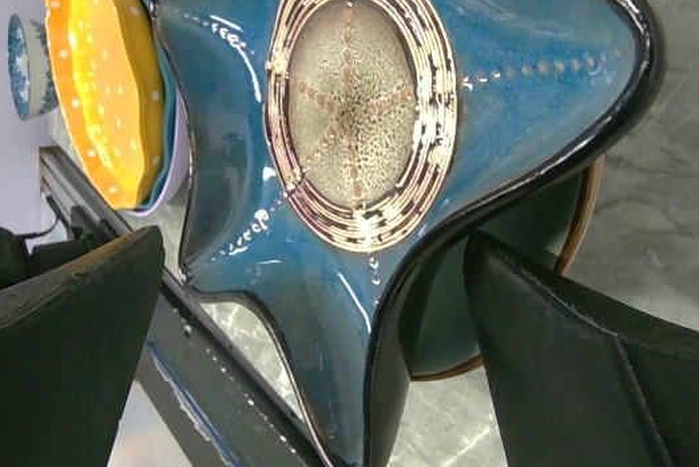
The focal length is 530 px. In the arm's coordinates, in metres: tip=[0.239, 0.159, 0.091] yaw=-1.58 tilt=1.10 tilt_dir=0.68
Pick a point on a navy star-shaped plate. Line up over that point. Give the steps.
Navy star-shaped plate: pixel (388, 80)
Spot straight below the gripper: (399, 224)
Gap right in the image ≈ -0.005 m
Gap up in the image ≈ 0.046 m
Image right, in the arm's axes = (cos(yaw), sin(yaw)) = (cos(-1.58), sin(-1.58)) = (-0.009, -1.000)
Image up, in the arm's axes = (-sin(yaw), cos(yaw)) = (1.000, -0.009)
Move = gap right × image right + gap up × image up = -0.005 × (-0.009, -1.000) + 0.046 × (1.000, -0.009) = (0.046, 0.005) m
Goal = tip + move = (0.239, 0.159) + (0.046, 0.005) = (0.285, 0.164) m
Length of the move = √(0.046² + 0.005²) = 0.046 m
Lined up already (within 0.02 m)? 0.046 ≥ 0.02, so no
